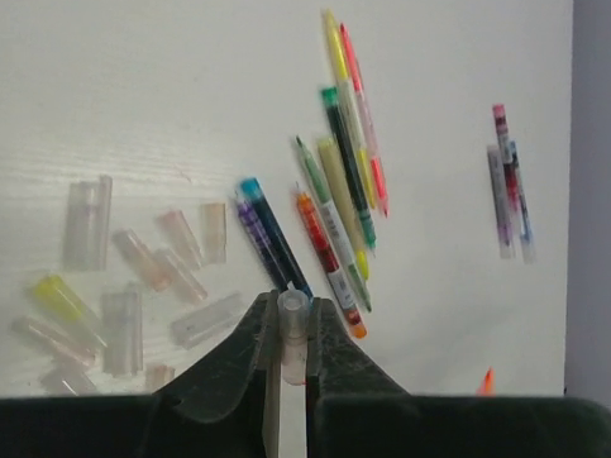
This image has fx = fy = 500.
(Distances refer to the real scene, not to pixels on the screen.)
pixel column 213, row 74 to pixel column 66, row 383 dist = 169 mm
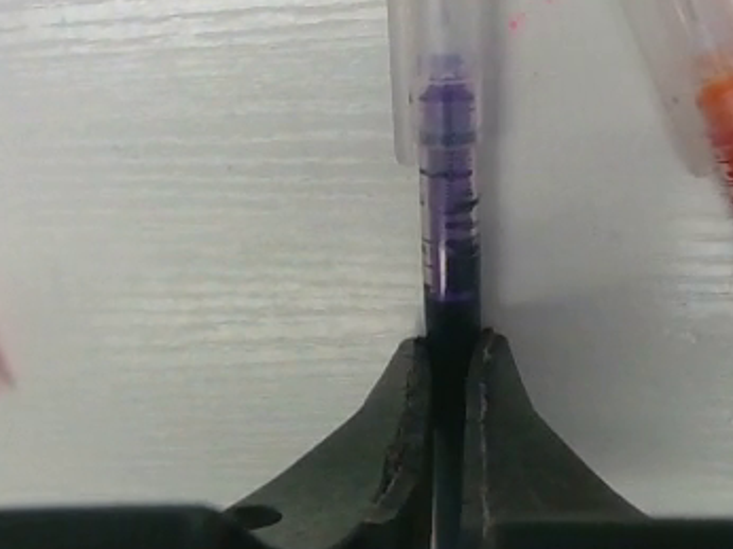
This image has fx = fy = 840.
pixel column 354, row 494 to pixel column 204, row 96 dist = 84 mm
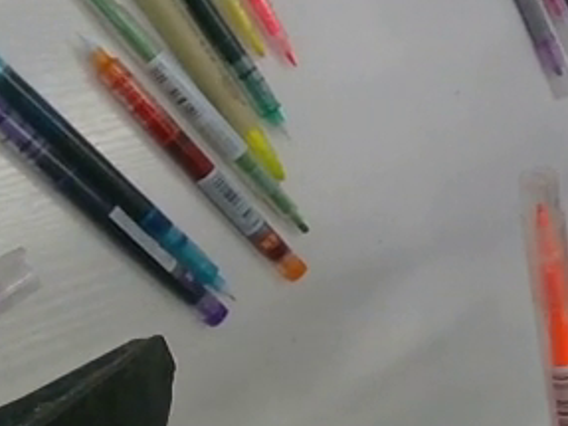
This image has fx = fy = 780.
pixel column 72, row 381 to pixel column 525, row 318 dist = 340 mm
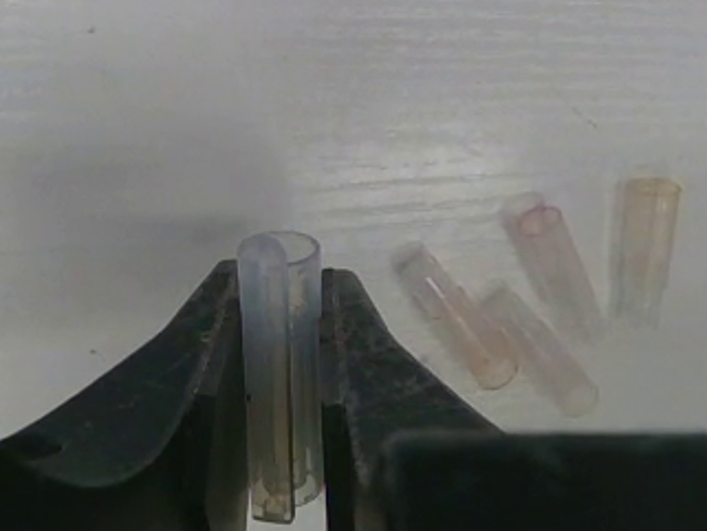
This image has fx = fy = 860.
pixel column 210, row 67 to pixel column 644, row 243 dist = 100 mm
